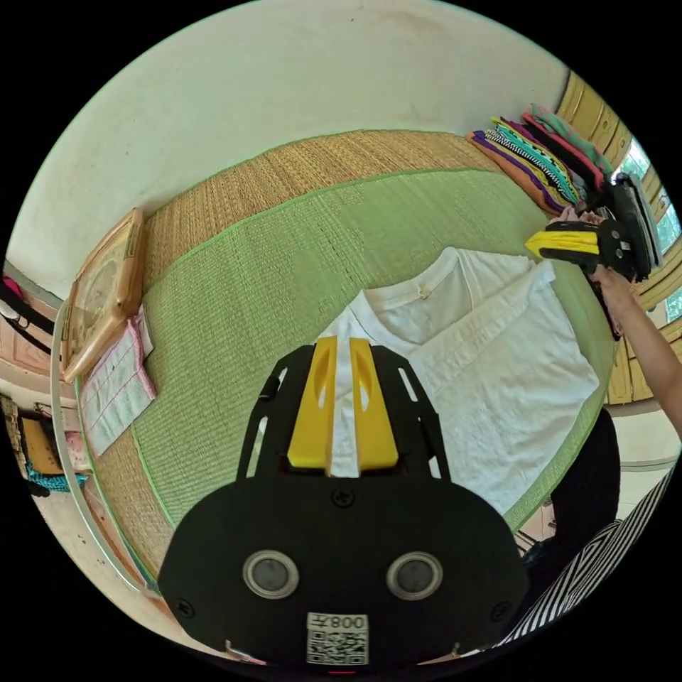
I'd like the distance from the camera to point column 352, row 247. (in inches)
The camera is 11.6 inches from point column 352, row 247.
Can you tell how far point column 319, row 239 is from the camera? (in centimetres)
29.8 centimetres from the camera.
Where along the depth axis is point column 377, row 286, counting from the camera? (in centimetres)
Close to 28.1 centimetres.
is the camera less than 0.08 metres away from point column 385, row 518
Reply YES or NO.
YES
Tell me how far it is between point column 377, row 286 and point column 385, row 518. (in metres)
~0.277 metres
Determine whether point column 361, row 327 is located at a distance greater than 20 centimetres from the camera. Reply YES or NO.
YES
